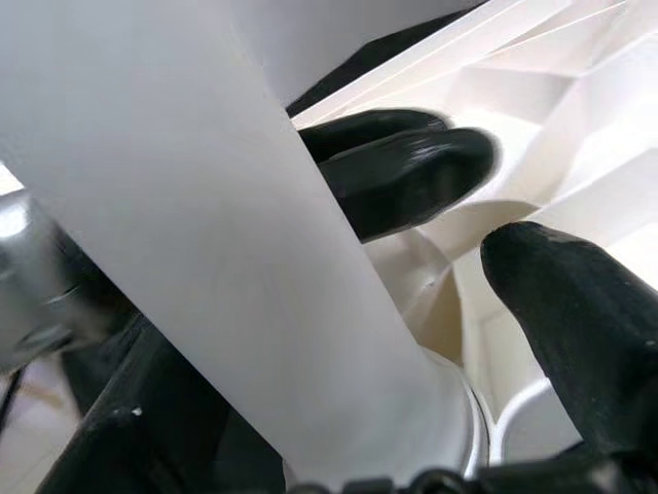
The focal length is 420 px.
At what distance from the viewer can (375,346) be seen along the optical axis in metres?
0.076

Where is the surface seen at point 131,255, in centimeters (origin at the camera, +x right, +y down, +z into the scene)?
(-2.9, 0.2, 6.0)

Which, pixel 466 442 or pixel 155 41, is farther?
pixel 466 442

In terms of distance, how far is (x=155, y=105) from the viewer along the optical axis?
6.4cm

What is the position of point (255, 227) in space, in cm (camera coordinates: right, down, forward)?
(-1.1, -0.2, 6.3)

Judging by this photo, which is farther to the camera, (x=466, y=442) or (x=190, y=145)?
(x=466, y=442)

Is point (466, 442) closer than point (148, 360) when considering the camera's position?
No

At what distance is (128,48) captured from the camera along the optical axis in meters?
0.064

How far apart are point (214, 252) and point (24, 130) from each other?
0.111 ft

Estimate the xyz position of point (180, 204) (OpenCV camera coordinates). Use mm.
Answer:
(-22, -6, 61)

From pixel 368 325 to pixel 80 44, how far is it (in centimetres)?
6.4

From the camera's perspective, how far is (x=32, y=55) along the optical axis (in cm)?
6.0

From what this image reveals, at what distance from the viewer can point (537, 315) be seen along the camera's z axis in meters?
0.077

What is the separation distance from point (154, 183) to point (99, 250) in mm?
13

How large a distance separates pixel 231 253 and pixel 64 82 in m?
0.036

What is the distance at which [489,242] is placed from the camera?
0.099 m

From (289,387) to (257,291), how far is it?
1.8cm

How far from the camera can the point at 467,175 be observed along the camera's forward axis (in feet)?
0.359

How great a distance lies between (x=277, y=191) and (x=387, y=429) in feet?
0.170

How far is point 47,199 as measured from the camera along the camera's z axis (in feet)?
0.208

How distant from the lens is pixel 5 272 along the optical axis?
5.12 inches
